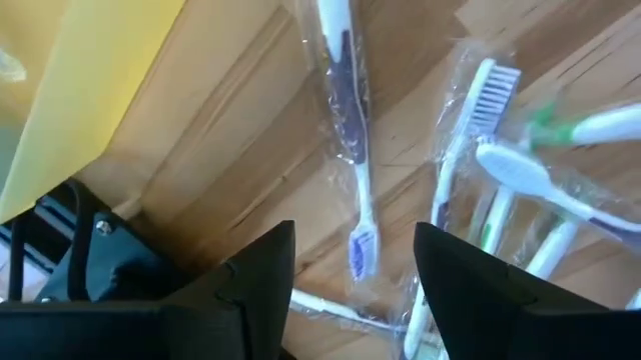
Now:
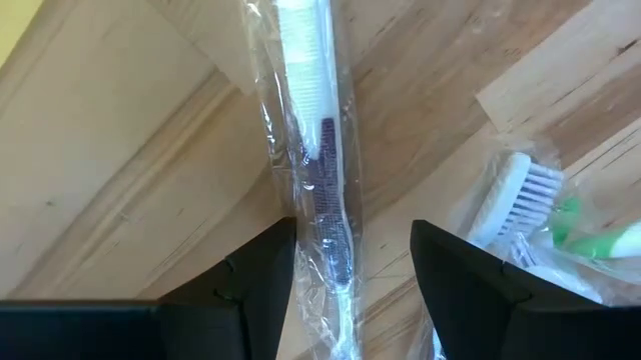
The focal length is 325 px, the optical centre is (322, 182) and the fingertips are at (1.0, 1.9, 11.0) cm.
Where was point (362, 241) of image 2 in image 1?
[377, 133]
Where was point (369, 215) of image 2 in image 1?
[380, 112]
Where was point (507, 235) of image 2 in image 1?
[477, 126]
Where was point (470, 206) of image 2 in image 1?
[450, 103]
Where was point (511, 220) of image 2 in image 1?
[479, 111]
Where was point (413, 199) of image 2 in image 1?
[409, 100]
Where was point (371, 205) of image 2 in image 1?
[380, 104]
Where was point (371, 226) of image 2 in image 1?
[382, 121]
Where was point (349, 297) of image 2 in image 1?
[364, 173]
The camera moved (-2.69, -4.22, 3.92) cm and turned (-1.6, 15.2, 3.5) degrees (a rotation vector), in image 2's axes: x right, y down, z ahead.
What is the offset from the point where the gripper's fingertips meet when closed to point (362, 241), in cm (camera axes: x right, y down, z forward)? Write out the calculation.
Match in image 1: (377, 133)
Lens distortion: small
Corrected for the turn = (377, 133) rotated by (1.6, -15.2, -3.5) degrees = (287, 123)
Parallax in y = 123 - 241 = -118 px
Pixels from centre = 123 - 182 = -59 px
Depth = (focal length * move down - pixels from centre * move ahead) / parallax = (325 * (-4.22) - (-59) * 3.92) / (-118) = (-1371.5 - (-231.28)) / (-118) = -1140.22 / (-118) = 9.7 cm
Right of the camera = (x - centre x) * depth / focal length = (362 - 322) * 9.7 / 325 = 1.2 cm
Down from the camera = (y - centre y) * depth / focal length = (241 - 182) * 9.7 / 325 = 1.8 cm
From the fingertips = (right, down, depth) - fingertips = (1.2, 1.8, 9.7) - (1.0, 1.9, 11.0) = (0.2, -0.1, -1.3) cm
Is that point where the fingertips would close? yes
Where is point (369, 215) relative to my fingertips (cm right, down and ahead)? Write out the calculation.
Match in image 1: (380, 112)
Lens distortion: small
Corrected for the turn = (380, 112) rotated by (1.6, -15.2, -3.5) degrees = (289, 102)
Parallax in y = 102 - 215 = -113 px
Pixels from centre = 102 - 182 = -80 px
Depth = (focal length * move down - pixels from centre * move ahead) / parallax = (325 * (-4.22) - (-80) * 3.92) / (-113) = (-1371.5 - (-313.6)) / (-113) = -1057.9 / (-113) = 9.4 cm
Right of the camera = (x - centre x) * depth / focal length = (369 - 322) * 9.4 / 325 = 1.4 cm
Down from the camera = (y - centre y) * depth / focal length = (215 - 182) * 9.4 / 325 = 1.0 cm
From the fingertips = (right, down, depth) - fingertips = (1.4, 1.0, 9.4) - (1.0, 1.9, 11.0) = (0.4, -0.9, -1.6) cm
Is that point where the fingertips would close? maybe
